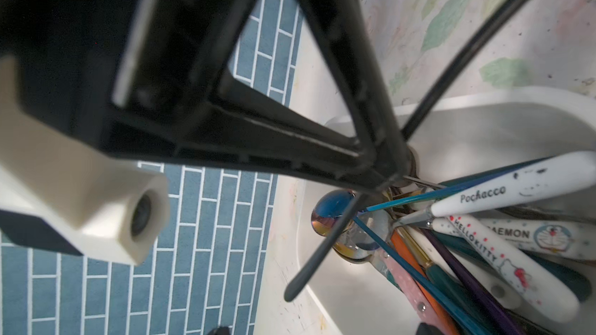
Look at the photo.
Q1. Which side of the photo is the plain handle @ (491, 300) not on, left or right?
A1. left

Q2. Which sideways direction, right or left, would not bring the gripper nearer to the red-dotted handle @ (505, 261) as the camera sees it?
A2. left

Q3. If only the left half of the picture were blacked out, would the red-dotted handle @ (505, 261) be mostly blacked out too?
A3. no

